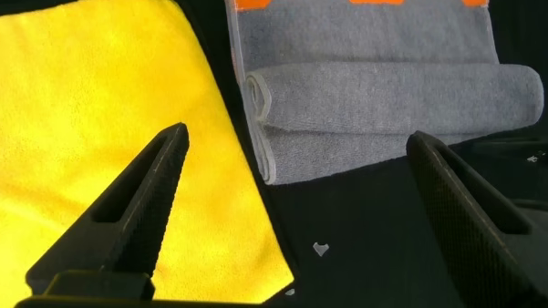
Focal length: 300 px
What depth does the camera see the spot at (83, 249) at?
(a) 14.1 centimetres (b) 6.8 centimetres

(b) 6.8 centimetres

camera to the spot at (76, 186) longer than camera to the spot at (400, 83)?
(a) Yes (b) No

(b) No

Between the spot at (204, 27) and the spot at (504, 231), which is nearer the lens?
(a) the spot at (204, 27) (b) the spot at (504, 231)

(b) the spot at (504, 231)

depth from camera for the spot at (448, 123)
(a) 15.1 centimetres (b) 30.0 centimetres

(b) 30.0 centimetres

How far away from the viewer does the spot at (66, 138) sit?
(a) 40.8 centimetres (b) 82.1 centimetres (c) 20.3 centimetres (d) 10.1 centimetres

(c) 20.3 centimetres

